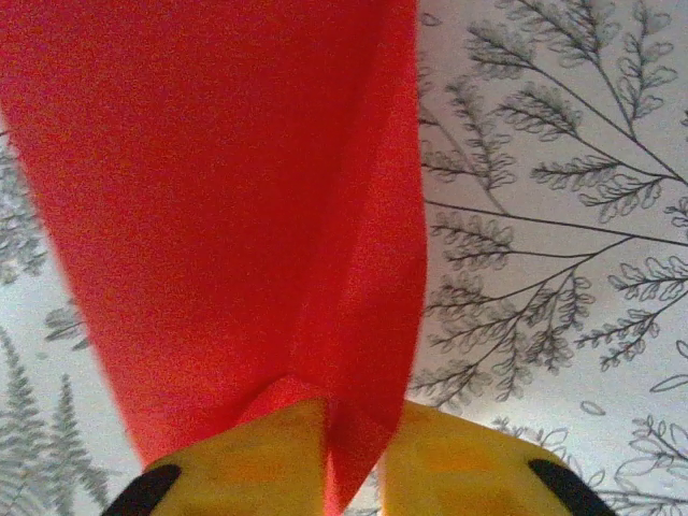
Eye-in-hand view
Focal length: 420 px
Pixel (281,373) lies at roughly 4.7 inches from the camera.
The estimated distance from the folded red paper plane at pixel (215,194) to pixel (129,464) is 3.8 inches.
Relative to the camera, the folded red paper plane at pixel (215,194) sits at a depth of 4.3 inches.
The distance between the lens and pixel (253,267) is 4.5 inches.
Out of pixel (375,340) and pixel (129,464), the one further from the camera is pixel (129,464).
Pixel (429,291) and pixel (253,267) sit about 1.9 inches from each other.
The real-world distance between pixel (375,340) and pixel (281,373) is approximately 1.5 inches.
